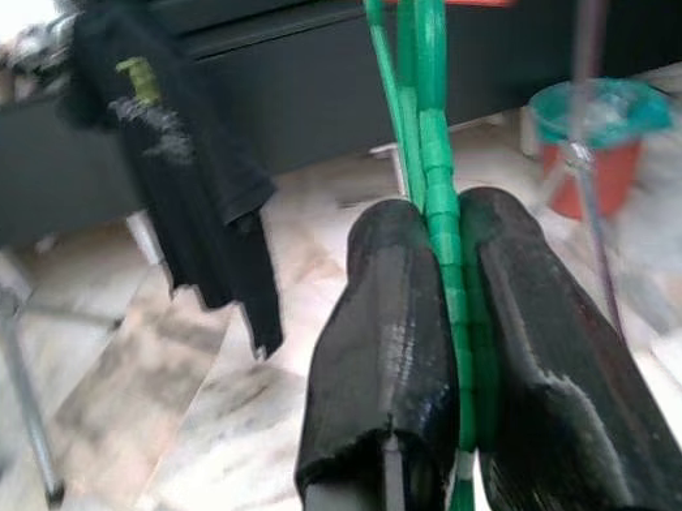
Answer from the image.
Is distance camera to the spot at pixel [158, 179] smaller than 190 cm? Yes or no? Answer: yes
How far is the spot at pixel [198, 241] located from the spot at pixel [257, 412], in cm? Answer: 35.7 cm
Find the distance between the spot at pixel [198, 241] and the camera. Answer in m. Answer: 0.891 m
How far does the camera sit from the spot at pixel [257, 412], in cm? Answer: 101.6 cm
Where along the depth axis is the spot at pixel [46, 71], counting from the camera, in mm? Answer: 1132 mm
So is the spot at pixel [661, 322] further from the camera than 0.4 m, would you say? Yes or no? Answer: yes
